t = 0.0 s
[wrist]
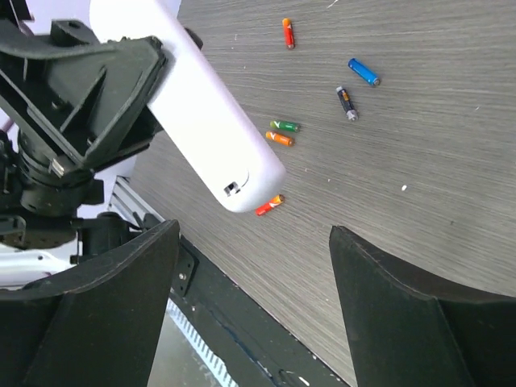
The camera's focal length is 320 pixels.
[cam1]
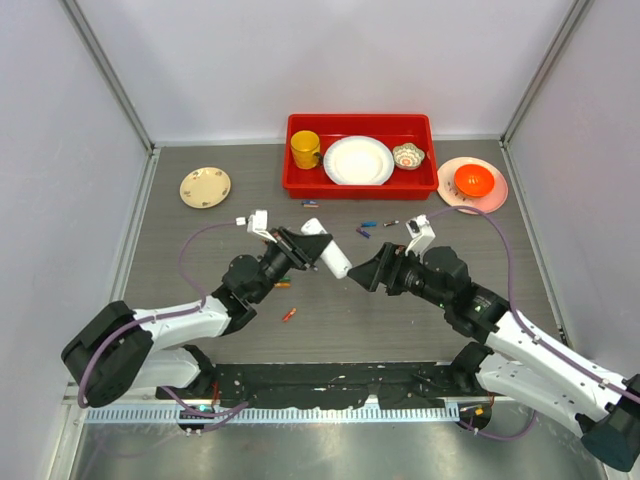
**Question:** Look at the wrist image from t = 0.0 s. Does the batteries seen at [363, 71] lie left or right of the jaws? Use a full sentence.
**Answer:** The side of the gripper that the batteries seen at [363, 71] is on is the right.

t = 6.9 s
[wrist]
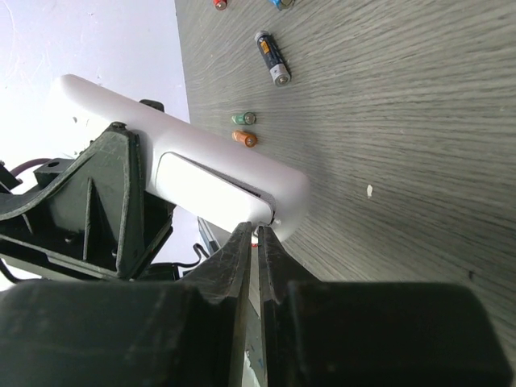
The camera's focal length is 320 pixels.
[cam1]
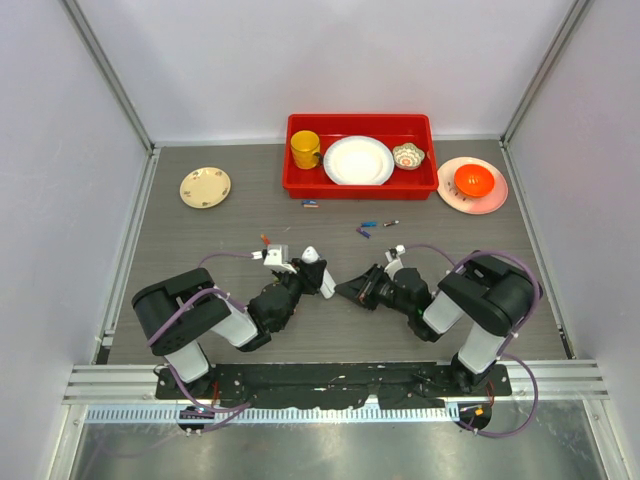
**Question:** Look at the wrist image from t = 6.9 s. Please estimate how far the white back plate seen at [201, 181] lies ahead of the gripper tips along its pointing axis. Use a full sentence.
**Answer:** In the gripper's forward direction, the gap from the tips to the white back plate seen at [201, 181] measures 0.7 inches.

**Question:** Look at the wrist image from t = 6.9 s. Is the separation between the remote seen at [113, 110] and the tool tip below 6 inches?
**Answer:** yes

